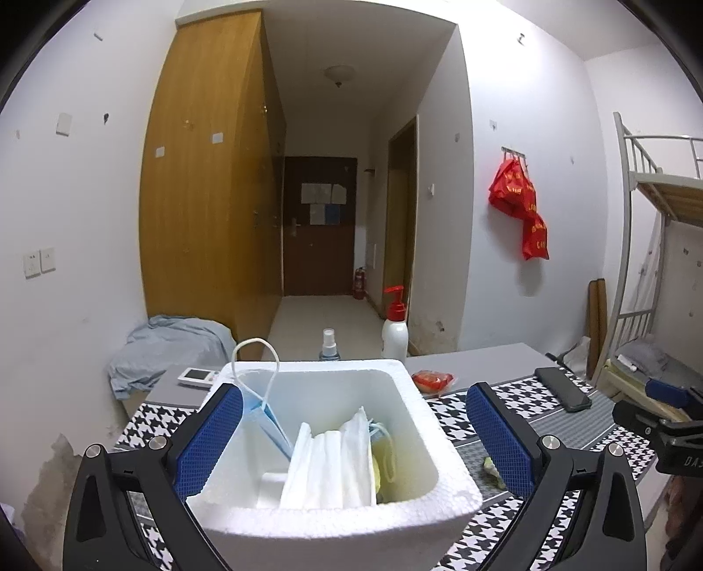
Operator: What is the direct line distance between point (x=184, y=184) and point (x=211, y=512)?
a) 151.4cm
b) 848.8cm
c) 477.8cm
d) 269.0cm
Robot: a
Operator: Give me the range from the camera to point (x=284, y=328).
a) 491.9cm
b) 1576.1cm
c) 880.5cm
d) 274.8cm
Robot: d
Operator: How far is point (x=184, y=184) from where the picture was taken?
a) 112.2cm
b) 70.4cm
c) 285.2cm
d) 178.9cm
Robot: a
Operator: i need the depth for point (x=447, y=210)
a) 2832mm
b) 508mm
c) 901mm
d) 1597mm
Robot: d
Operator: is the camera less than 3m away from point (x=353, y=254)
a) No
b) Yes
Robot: a
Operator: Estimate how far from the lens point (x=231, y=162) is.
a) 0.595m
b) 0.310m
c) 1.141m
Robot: c
